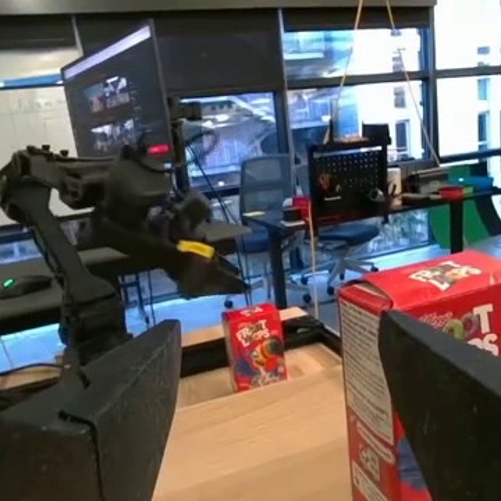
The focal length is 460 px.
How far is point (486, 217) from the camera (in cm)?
427.2
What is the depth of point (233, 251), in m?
1.165
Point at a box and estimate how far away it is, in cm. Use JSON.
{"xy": [253, 331], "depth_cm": 62.0}
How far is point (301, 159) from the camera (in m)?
3.754
